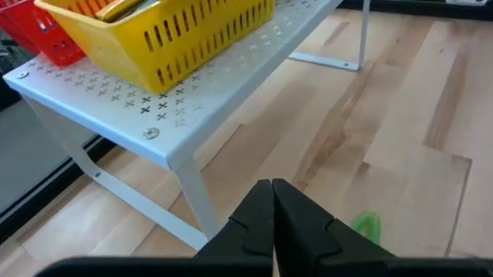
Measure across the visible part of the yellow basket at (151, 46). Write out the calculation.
Physical size ≈ 13.7 cm
Opposite edges: (62, 26), (259, 26)
Size in the image = 259 − 62 = 197 px
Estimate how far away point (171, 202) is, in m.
0.314
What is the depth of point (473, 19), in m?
0.450
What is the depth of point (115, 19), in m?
0.186
